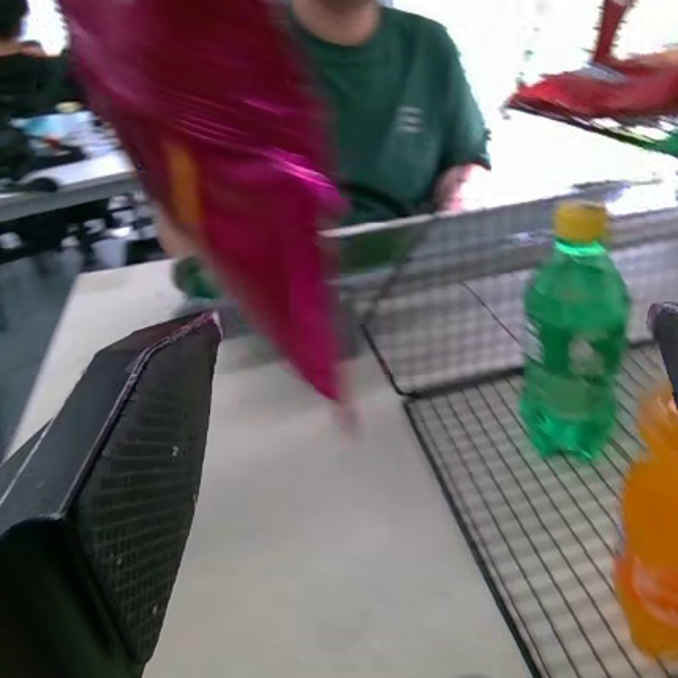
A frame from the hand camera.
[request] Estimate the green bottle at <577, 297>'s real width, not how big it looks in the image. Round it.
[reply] 5cm
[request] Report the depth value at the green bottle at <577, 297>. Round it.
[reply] 34cm
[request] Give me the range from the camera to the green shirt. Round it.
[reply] 87cm
